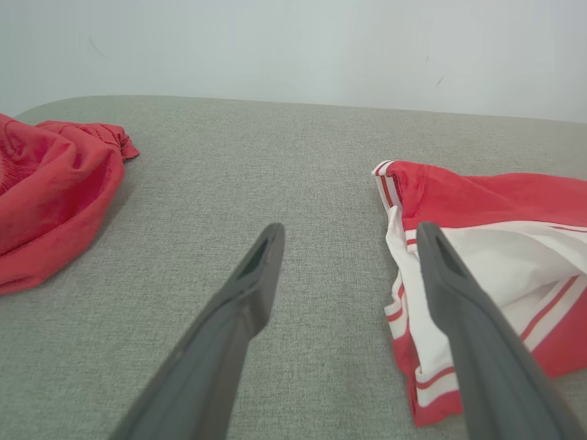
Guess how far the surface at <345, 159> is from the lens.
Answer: around 32.0 centimeters
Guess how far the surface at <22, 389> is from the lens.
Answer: around 18.7 centimeters
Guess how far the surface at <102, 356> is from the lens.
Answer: around 19.6 centimeters
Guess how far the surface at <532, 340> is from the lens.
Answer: around 17.3 centimeters
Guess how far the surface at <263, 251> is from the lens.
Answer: around 9.7 centimeters
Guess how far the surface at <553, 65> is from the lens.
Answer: around 52.5 centimeters
